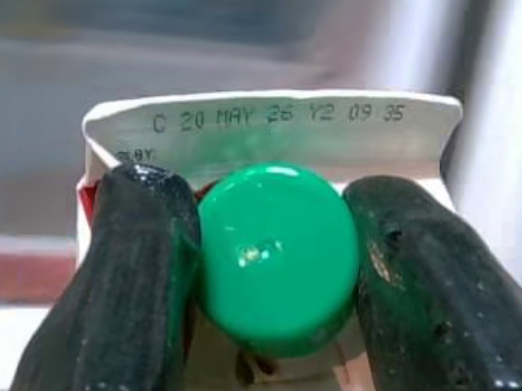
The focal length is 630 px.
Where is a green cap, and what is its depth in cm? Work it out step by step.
Position in the image: (280, 238)
Edge pixels: (278, 165), (278, 356)
Span in the image = 356 - 165 = 191 px
True span ≈ 2.7 cm
Depth = focal length × true span / span in the image = 630 × 2.7 / 191 = 8.9 cm
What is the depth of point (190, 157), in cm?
10.8
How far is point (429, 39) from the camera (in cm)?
37.6
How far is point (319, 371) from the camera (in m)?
0.095
